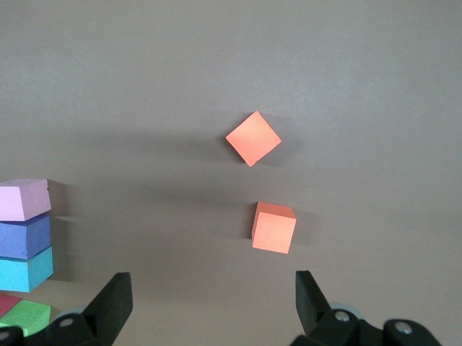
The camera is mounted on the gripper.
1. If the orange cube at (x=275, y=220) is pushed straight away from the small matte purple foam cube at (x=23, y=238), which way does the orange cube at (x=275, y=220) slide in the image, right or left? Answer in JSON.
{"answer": "right"}
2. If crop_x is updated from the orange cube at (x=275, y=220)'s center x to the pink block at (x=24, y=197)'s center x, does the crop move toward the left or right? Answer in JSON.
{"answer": "left"}
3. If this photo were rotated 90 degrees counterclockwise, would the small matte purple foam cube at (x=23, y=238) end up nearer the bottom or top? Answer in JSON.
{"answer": "bottom"}
